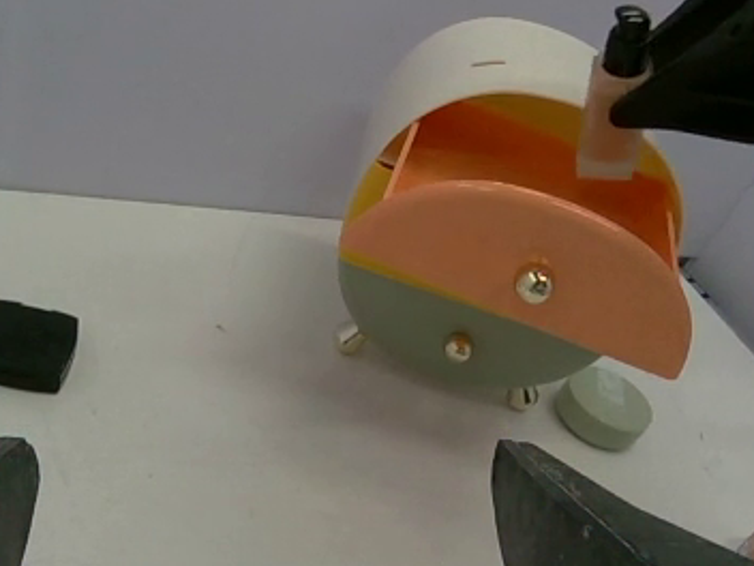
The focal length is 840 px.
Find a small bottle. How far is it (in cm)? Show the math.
Position in the image: (609, 151)
Endpoints: (604, 178), (630, 6)
Size in pixels = √((630 - 604)² + (178 - 6)²) = 174 px
Physical size ≈ 9.5 cm
Distance = focal length · physical size / size in pixels = 840 · 9.5 / 174 = 45.9 cm
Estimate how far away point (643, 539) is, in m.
0.096
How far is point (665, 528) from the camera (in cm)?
10.1
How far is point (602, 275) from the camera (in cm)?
46.2
